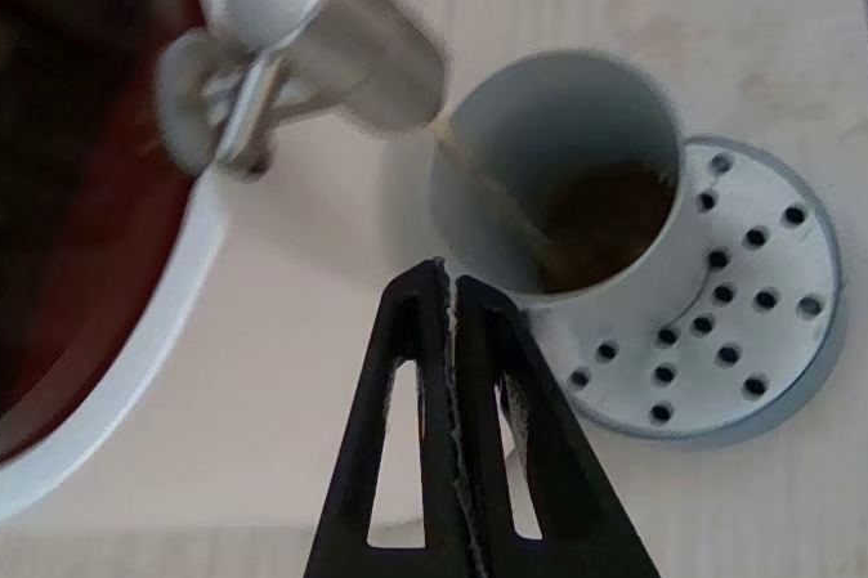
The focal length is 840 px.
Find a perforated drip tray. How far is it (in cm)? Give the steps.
Pixel: (719, 377)
Opposite edges: (667, 438), (799, 177)
Apparent span = √((799 − 667)² + (438 − 177)²) = 292 px
Actual span ≈ 10.9 cm
Depth = focal length × actual span / apparent span = 840 × 10.9 / 292 = 31.4 cm
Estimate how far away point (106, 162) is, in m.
0.206
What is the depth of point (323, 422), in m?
0.283
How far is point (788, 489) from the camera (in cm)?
33.4
